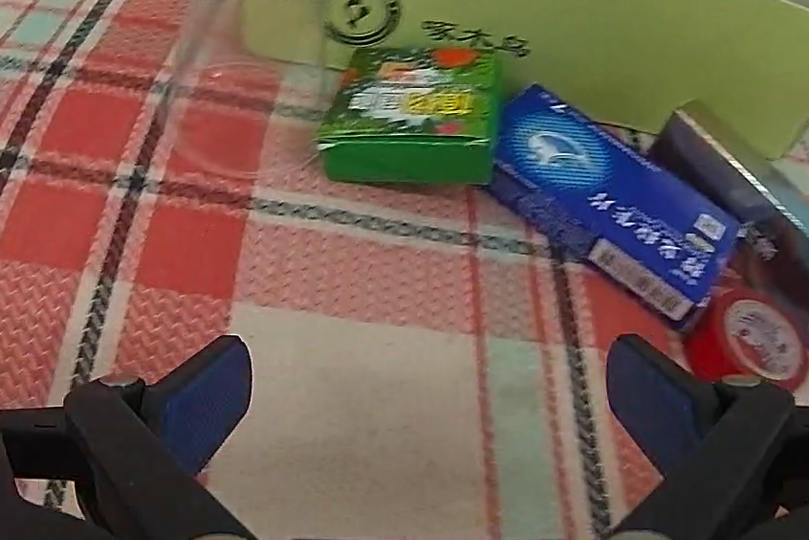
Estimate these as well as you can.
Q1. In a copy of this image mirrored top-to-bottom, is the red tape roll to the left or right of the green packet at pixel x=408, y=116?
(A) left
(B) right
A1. B

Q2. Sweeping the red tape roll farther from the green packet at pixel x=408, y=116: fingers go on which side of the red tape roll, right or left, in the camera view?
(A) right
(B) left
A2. B

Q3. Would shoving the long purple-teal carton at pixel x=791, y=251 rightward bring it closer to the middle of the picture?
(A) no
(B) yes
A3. A

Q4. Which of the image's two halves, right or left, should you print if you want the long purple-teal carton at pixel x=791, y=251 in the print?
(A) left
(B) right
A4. B

